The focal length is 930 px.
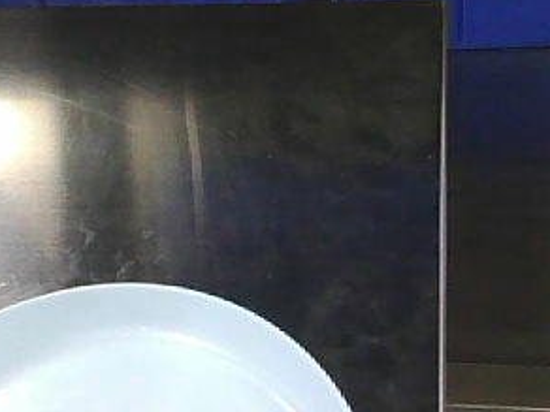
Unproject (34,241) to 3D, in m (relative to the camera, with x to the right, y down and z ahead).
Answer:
(-0.096, 0.014, 0.380)

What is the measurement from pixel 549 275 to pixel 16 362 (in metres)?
0.585

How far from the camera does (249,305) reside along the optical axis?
1.131 ft

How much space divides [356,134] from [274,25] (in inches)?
3.18

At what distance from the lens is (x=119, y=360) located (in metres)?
0.335

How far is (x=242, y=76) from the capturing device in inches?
16.66

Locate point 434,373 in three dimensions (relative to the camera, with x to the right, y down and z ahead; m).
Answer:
(0.054, 0.057, 0.317)

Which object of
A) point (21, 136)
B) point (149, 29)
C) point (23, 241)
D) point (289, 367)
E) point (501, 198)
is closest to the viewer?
point (289, 367)

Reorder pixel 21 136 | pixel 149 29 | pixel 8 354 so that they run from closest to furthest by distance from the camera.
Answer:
pixel 8 354, pixel 21 136, pixel 149 29

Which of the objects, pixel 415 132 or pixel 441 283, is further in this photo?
pixel 415 132

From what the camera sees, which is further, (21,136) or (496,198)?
(496,198)

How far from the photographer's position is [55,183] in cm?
39.9

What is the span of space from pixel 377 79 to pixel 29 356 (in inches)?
7.34

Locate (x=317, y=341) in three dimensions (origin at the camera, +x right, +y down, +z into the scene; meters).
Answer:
(0.015, 0.048, 0.331)

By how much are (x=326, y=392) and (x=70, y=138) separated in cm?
18.0

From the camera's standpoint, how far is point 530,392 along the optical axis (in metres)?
0.737

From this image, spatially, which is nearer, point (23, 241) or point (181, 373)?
point (181, 373)

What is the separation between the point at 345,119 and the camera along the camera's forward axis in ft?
1.306

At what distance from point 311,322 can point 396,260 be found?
0.041 metres

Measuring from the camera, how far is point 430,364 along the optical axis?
31.9 centimetres

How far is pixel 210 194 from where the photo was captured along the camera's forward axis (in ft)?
1.254

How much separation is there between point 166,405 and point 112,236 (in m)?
0.083

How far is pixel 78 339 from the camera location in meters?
0.338
